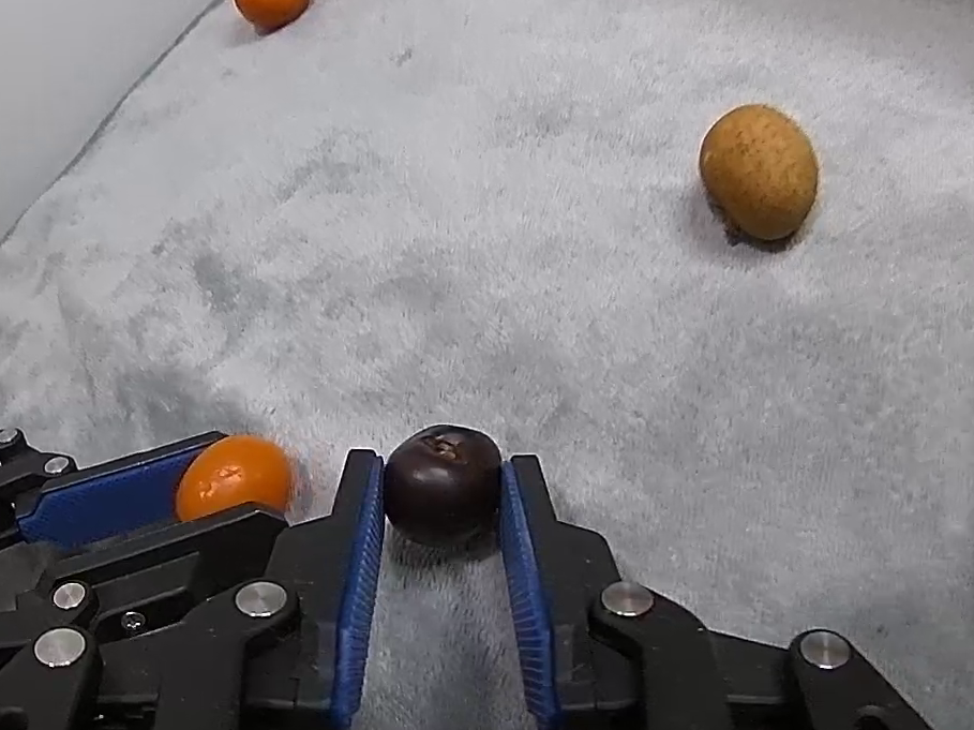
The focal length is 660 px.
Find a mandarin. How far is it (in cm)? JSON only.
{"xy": [235, 477], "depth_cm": 13.5}
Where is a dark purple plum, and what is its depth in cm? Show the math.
Location: (441, 498)
Edges: (439, 544), (445, 425)
Span in the image = √((445 − 439)² + (544 − 425)²) = 119 px
Physical span ≈ 2.3 cm
Distance = focal length × physical span ÷ span in the image = 660 × 2.3 ÷ 119 = 12.8 cm
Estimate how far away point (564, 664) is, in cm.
7.0
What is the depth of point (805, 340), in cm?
12.0
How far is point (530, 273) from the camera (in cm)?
15.9
